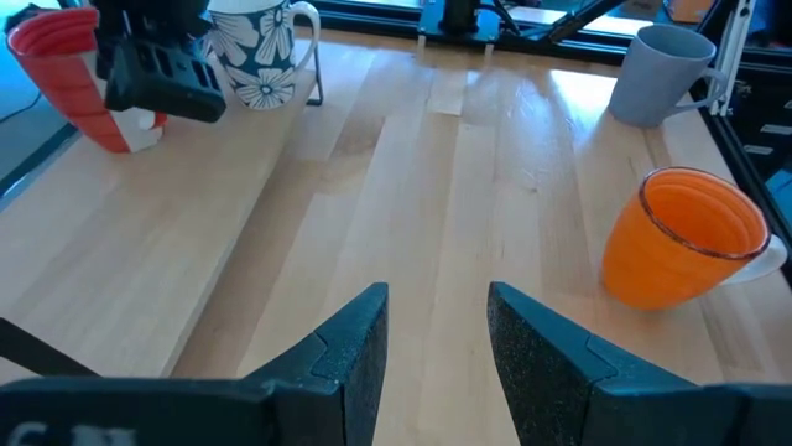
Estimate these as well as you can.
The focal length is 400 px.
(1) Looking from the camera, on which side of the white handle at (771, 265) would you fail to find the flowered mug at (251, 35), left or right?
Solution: Right
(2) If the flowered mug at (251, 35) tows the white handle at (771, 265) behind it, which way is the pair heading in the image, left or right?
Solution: Left
